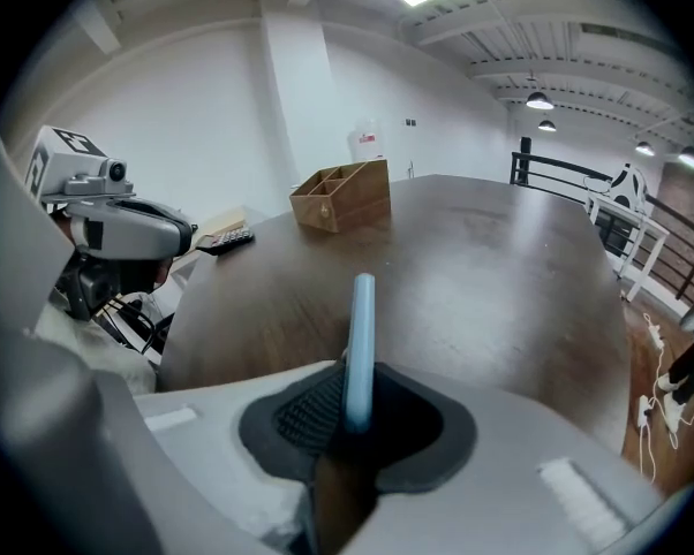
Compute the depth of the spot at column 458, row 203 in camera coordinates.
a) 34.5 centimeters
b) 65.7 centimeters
a) 34.5 centimeters

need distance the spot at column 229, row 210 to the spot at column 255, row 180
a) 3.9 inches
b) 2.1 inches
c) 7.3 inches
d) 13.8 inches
d) 13.8 inches

